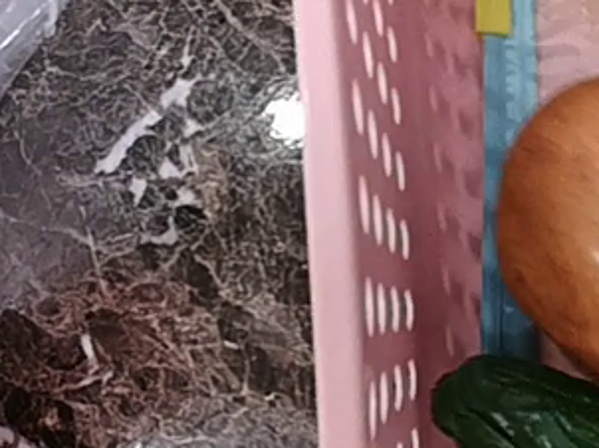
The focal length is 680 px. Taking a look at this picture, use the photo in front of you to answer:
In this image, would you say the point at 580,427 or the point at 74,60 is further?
the point at 74,60

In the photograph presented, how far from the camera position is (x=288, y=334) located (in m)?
0.172

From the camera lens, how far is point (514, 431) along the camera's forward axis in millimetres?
115

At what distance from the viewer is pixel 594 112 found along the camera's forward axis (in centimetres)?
11.5

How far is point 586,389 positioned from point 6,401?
16.9 centimetres

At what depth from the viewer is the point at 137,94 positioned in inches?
7.75

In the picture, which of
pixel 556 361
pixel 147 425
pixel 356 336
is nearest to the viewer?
pixel 356 336

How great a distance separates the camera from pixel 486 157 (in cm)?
15.2

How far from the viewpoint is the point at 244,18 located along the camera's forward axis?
19.0cm

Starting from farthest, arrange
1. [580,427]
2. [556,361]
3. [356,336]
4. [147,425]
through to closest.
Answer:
[147,425]
[556,361]
[580,427]
[356,336]

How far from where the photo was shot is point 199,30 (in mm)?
193

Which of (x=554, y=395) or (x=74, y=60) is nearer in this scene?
(x=554, y=395)

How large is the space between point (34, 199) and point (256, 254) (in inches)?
3.08

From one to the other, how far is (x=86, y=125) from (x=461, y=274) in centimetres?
12.1

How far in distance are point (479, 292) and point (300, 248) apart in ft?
0.158

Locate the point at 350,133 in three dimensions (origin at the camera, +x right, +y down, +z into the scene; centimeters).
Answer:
(0.7, -1.2, 8.9)

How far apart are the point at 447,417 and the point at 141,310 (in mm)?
96

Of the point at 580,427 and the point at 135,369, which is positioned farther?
the point at 135,369

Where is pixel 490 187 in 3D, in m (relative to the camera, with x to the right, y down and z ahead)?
(0.044, -0.009, 0.151)

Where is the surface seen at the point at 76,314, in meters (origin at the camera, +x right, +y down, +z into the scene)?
(-0.066, 0.026, 0.193)

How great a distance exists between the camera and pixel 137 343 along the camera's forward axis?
0.608ft

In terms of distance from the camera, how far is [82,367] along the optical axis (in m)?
0.190

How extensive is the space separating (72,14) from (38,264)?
0.082m
